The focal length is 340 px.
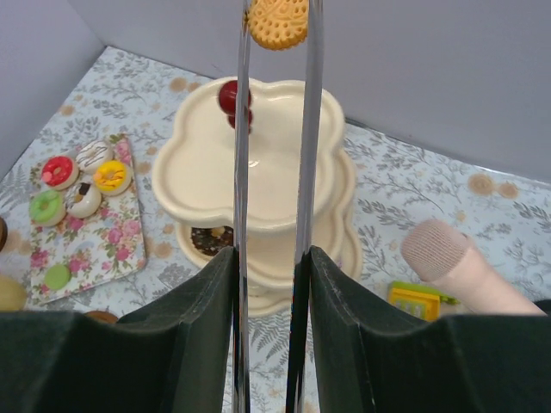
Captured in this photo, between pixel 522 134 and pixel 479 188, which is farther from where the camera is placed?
pixel 479 188

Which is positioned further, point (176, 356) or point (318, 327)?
point (318, 327)

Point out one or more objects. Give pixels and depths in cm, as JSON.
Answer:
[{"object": "pink toy microphone", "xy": [448, 258], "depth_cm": 23.9}, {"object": "cream three-tier stand", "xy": [258, 172], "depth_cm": 32.6}, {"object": "round tan biscuit", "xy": [277, 21], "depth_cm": 19.5}]

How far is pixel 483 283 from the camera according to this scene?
0.241 meters

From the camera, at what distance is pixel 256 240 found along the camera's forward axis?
16.49 inches

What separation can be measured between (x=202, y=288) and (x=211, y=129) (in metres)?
0.288

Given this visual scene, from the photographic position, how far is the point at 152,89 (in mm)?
724

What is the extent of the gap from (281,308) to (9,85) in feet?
2.297

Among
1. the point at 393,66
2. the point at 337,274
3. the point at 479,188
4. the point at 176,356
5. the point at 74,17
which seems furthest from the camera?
the point at 74,17

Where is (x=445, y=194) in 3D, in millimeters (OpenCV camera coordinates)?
(276, -26, 547)

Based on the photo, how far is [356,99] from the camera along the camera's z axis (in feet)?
1.847

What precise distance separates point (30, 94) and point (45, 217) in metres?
0.304

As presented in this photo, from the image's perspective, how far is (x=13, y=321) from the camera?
0.034 metres

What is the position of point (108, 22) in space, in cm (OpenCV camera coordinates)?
(-35.8, -40.0, 71.3)

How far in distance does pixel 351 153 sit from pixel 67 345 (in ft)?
1.953

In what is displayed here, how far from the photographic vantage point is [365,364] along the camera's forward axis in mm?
55

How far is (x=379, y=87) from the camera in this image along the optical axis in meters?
0.512

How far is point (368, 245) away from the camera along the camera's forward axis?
1.758 feet
